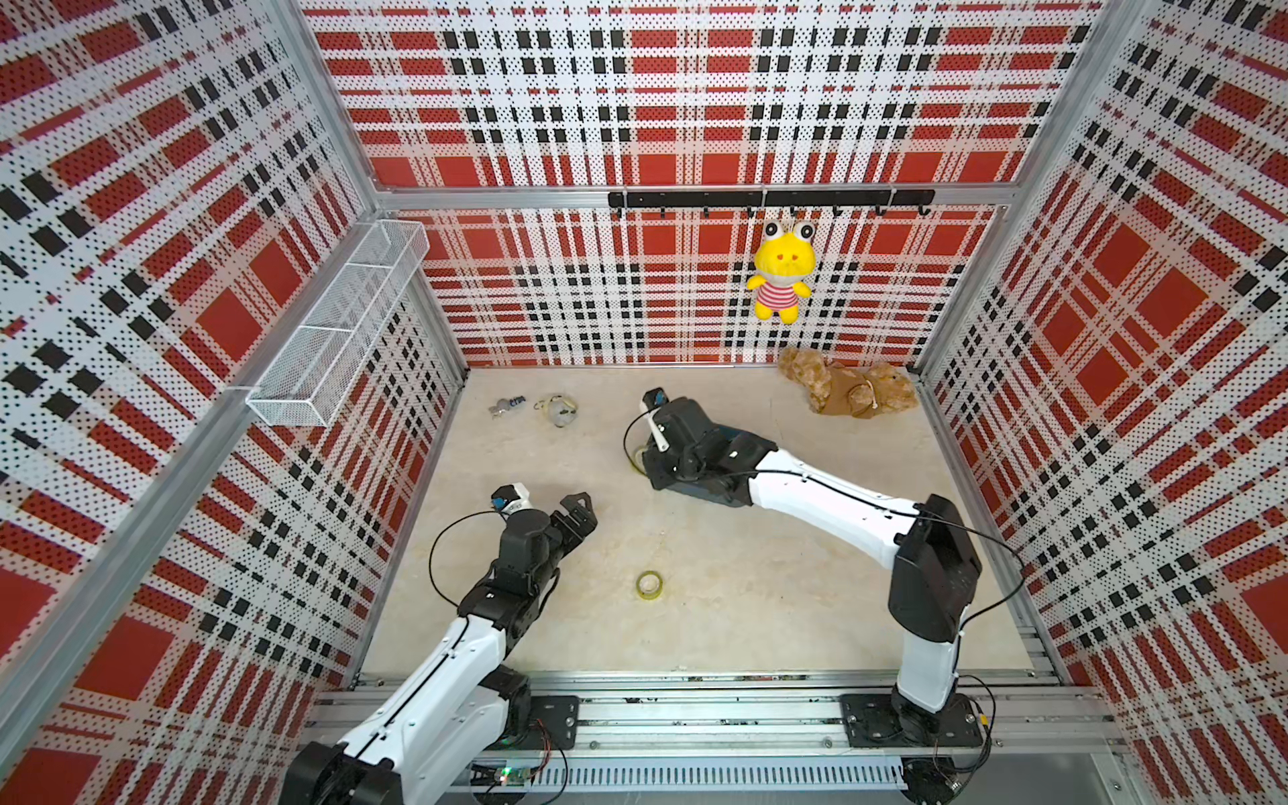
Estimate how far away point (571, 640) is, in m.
0.833
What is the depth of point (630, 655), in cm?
82.0
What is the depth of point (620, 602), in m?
0.874
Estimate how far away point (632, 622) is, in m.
0.851
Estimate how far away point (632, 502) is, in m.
0.988
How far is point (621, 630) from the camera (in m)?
0.843
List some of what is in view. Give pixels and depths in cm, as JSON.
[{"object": "yellow tape roll", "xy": [649, 585], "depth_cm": 89.0}, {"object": "brown plush bear toy", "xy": [830, 390], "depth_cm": 107.9}, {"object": "small metal blue keychain", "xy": [503, 406], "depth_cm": 114.5}]
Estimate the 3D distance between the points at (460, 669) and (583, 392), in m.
0.757
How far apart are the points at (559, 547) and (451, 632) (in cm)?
20.8
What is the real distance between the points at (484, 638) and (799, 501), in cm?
38.9
